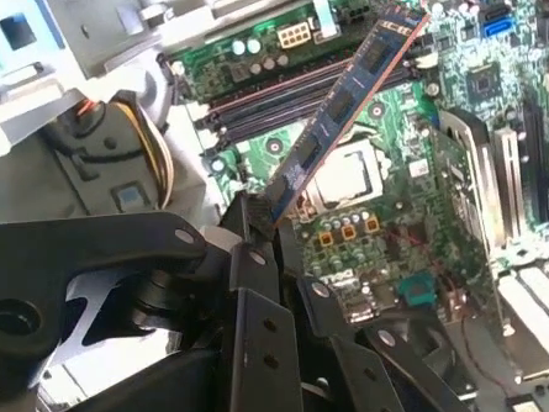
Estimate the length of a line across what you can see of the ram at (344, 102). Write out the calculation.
True span ≈ 6.9 cm
Edges: (270, 207), (410, 10)
Span in the image = sqrt((410 - 270)^2 + (207 - 10)^2) = 242 px
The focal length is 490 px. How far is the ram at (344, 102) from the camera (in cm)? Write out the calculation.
Depth = focal length * true span / span in the image = 490 * 6.9 / 242 = 14.0 cm
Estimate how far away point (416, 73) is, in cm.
31.6
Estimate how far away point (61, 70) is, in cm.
19.1
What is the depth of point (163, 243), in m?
0.11
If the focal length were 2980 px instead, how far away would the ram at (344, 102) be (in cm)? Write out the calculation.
Depth = focal length * true span / span in the image = 2980 * 6.9 / 242 = 85.0 cm
